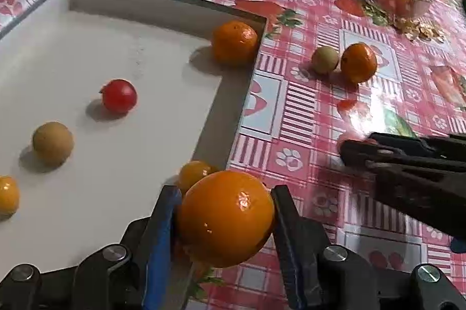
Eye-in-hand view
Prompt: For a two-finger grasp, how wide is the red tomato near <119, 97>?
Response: approx. 2.4 cm

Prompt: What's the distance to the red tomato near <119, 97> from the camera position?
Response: approx. 20.2 cm

